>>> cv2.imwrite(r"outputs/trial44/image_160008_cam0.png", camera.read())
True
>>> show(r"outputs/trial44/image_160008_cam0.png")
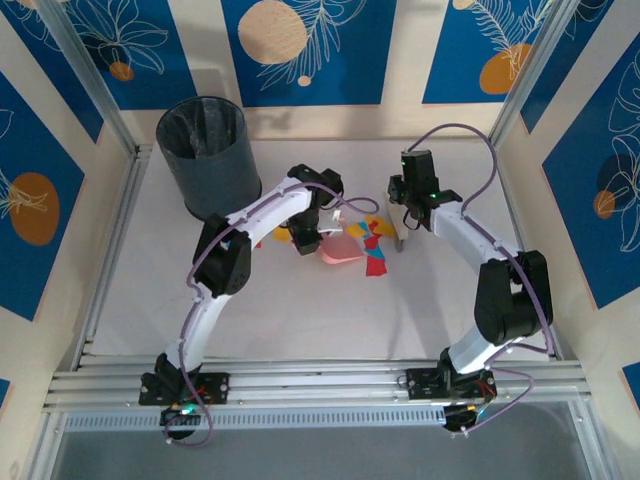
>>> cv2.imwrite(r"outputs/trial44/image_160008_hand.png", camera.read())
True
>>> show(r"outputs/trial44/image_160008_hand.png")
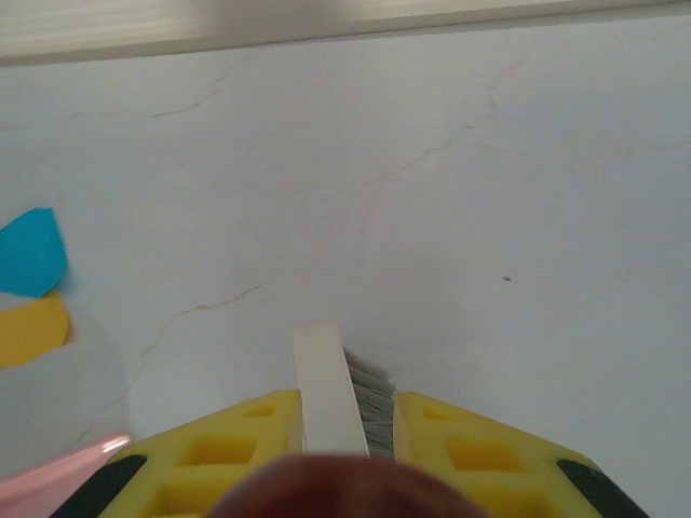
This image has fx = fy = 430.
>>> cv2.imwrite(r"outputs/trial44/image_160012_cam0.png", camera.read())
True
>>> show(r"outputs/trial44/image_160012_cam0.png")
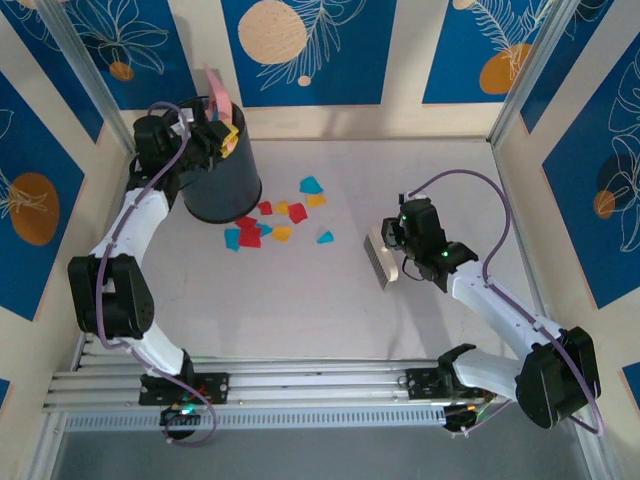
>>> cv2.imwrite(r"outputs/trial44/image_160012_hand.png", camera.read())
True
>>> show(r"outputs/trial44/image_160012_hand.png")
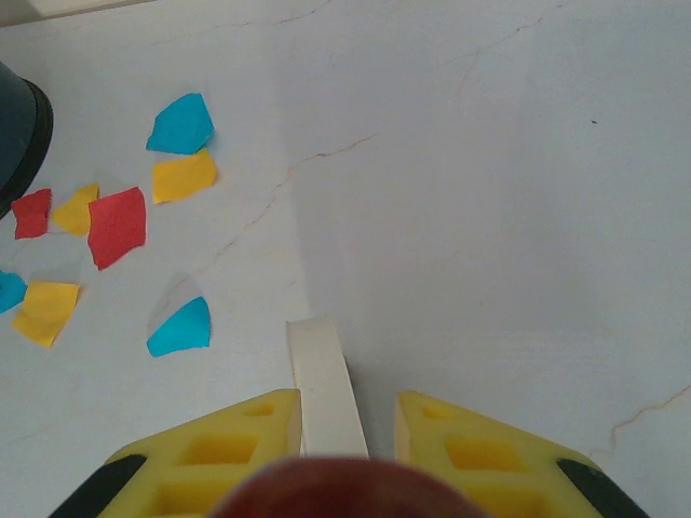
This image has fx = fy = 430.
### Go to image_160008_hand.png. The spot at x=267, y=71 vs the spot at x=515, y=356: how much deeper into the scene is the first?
10.5 centimetres

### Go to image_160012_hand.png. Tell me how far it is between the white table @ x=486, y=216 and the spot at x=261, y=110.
20.9 centimetres

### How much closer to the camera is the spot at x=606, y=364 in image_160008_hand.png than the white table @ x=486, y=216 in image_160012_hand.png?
3.9 centimetres

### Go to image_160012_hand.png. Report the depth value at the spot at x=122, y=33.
45.7 centimetres

